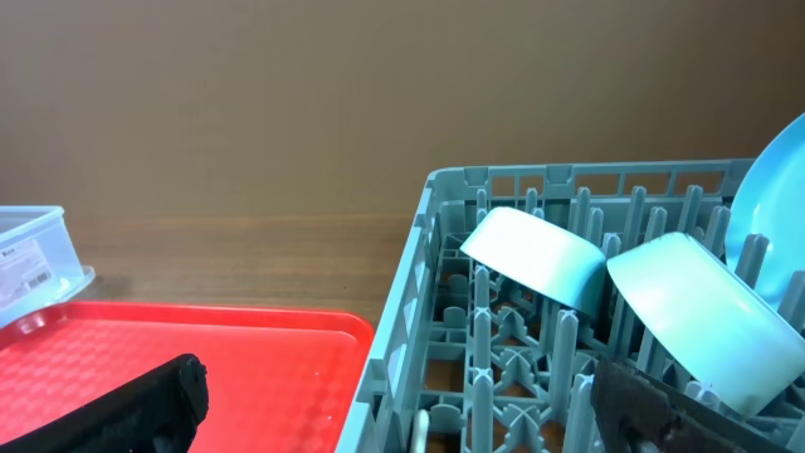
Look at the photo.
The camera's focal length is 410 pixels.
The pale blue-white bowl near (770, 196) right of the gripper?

yes

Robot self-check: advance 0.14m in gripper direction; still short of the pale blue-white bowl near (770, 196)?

yes

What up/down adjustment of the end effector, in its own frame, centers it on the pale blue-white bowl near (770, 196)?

0.053m down

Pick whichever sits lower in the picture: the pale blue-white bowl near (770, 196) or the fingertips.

the fingertips

